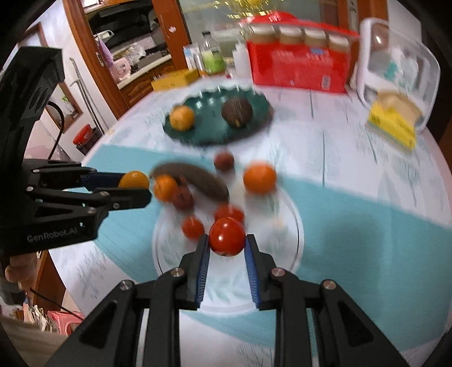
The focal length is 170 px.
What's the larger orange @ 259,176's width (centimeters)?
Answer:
Looks like 4.4 cm.
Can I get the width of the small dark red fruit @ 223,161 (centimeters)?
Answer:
Roughly 3.1 cm.
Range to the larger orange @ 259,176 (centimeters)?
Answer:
Roughly 21.2 cm from the viewpoint.
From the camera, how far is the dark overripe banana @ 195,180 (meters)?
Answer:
0.235 m from the camera.
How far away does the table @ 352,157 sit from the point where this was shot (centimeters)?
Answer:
Estimated at 23.9 cm.
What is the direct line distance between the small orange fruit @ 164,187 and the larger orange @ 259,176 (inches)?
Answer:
Estimated: 5.1 in.
